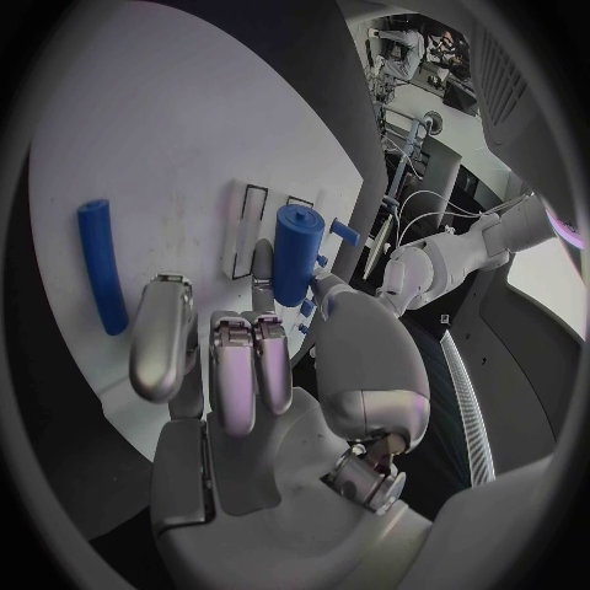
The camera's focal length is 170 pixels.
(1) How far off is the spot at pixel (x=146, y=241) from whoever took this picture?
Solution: Looks like 6.4 centimeters.
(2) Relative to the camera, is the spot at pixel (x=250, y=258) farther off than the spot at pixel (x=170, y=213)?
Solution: Yep
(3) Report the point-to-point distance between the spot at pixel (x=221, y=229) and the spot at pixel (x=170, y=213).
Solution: Around 3.7 centimeters, point to point.
